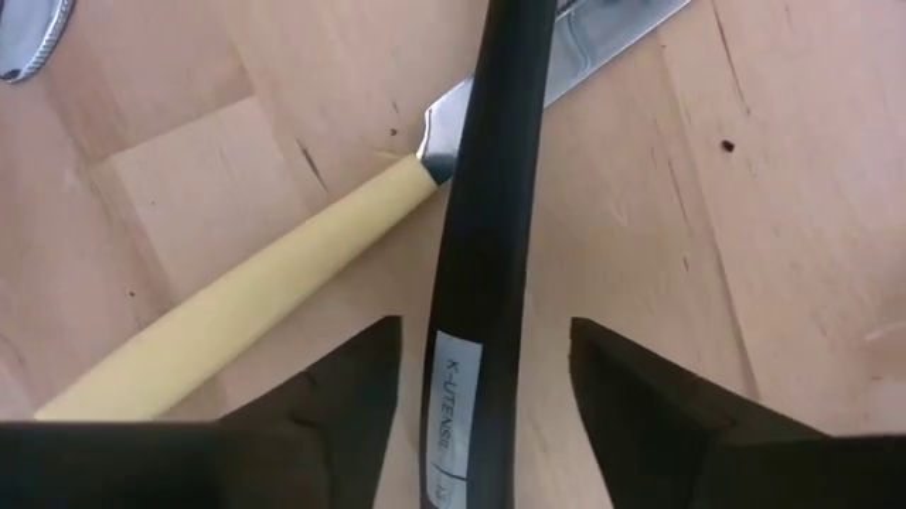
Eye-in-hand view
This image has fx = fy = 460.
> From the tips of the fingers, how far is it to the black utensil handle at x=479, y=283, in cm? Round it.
I estimate 3 cm.
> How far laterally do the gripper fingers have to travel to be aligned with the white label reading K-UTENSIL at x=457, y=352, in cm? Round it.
1 cm left to line up with the white label reading K-UTENSIL at x=457, y=352.
